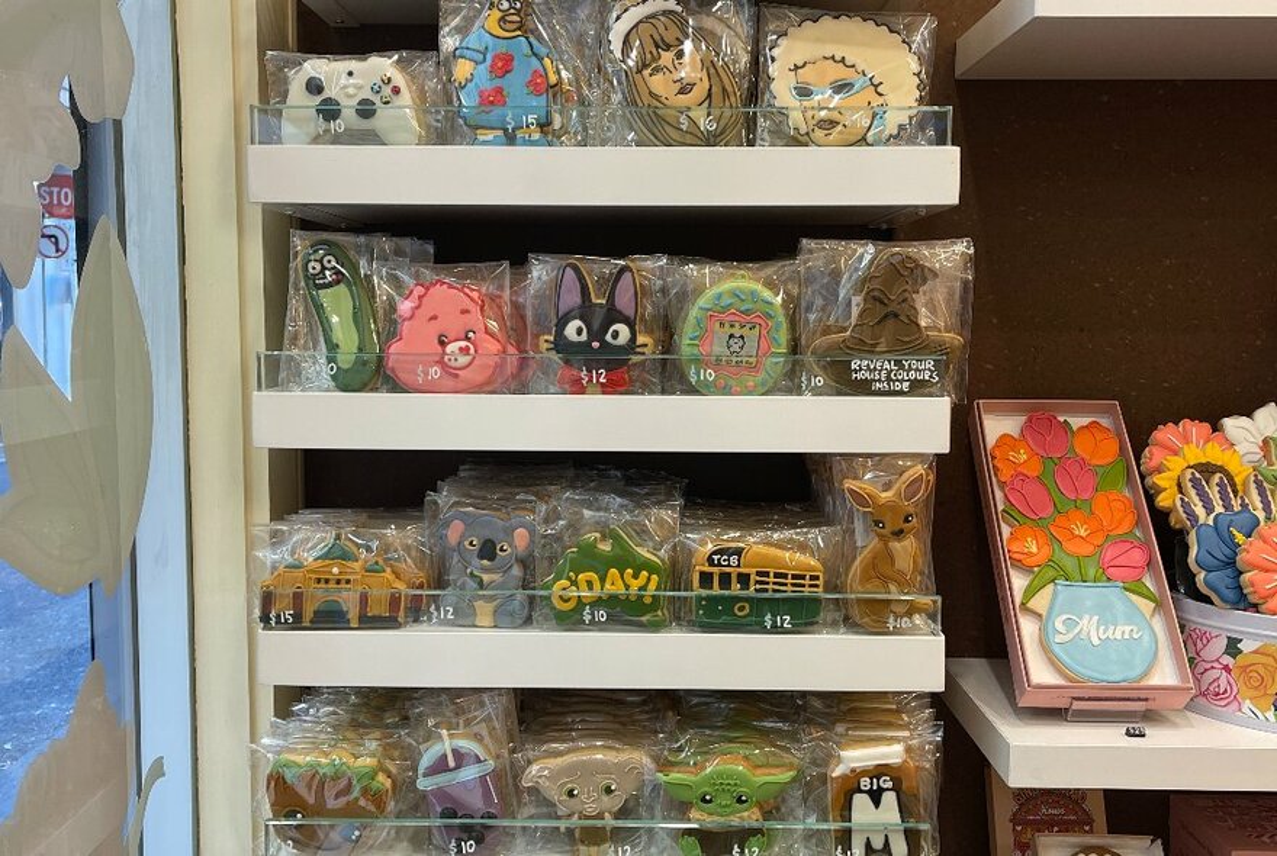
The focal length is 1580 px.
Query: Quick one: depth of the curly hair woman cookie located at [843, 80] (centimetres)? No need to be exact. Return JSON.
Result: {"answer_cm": 105}
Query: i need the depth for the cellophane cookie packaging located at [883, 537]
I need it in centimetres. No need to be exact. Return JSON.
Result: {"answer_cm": 105}
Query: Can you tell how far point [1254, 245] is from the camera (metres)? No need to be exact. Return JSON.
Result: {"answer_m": 1.21}
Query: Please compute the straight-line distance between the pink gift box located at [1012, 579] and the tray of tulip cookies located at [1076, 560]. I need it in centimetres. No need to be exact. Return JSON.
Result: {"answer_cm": 5}
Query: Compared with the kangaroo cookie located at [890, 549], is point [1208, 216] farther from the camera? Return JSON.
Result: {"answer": true}
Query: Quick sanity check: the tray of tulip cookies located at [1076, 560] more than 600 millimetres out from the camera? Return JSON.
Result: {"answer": true}
